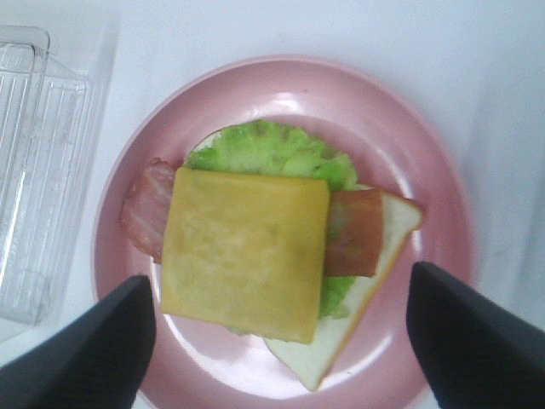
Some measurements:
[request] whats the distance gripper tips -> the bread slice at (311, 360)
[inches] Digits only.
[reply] 4.7
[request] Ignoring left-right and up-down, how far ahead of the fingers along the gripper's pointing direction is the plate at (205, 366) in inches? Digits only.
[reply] 3.9
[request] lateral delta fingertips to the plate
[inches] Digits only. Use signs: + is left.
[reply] 1.5
